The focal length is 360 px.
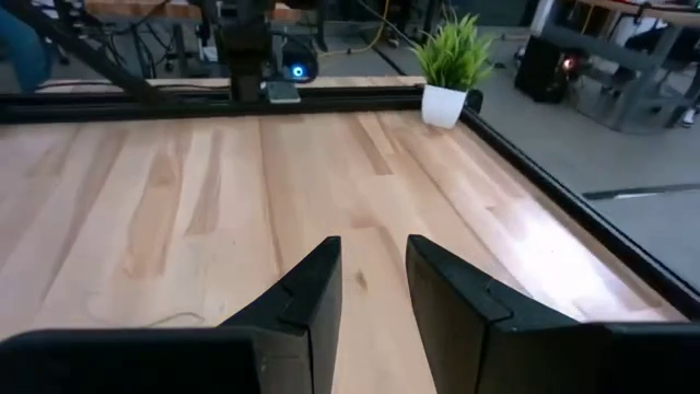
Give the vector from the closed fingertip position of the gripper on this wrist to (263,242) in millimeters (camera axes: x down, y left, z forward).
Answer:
(30, 101, 252)

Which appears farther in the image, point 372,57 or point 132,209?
point 372,57

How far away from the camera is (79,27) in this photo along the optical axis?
4.576ft

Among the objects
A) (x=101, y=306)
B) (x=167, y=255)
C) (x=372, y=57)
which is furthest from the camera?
(x=372, y=57)

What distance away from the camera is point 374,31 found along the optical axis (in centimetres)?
451.1

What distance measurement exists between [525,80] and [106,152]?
361.8cm

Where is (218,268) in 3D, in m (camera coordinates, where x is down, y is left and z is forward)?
(0.069, 0.125, 0.331)

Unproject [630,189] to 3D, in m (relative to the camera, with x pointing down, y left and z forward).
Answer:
(-0.029, -1.671, 2.102)

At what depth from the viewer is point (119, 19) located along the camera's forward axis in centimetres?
136.2

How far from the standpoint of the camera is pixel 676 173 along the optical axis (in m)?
2.315

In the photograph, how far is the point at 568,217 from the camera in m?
0.439

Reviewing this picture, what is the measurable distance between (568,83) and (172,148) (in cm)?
358.5

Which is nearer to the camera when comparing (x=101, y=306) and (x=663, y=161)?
(x=101, y=306)

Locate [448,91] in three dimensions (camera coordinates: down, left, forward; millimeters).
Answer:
(-165, -155, 565)

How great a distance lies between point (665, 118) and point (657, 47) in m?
0.813

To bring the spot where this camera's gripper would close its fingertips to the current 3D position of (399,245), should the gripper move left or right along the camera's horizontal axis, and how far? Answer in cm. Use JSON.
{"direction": "right", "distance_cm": 4.2}

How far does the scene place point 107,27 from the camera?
1.416 meters

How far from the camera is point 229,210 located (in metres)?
0.394

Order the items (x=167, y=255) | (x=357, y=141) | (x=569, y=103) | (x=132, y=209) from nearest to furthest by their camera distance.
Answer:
(x=167, y=255) → (x=132, y=209) → (x=357, y=141) → (x=569, y=103)

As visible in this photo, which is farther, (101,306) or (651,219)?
(651,219)

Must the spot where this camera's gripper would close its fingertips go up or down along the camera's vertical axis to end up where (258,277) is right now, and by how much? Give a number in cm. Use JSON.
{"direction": "down", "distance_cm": 5.8}

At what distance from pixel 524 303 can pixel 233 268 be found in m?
0.307

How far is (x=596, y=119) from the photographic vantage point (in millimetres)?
2962

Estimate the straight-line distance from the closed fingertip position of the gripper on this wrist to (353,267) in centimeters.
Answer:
25.5

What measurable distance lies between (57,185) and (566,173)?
8.043 feet

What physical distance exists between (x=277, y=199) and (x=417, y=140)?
0.259m

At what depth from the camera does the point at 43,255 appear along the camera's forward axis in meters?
0.323
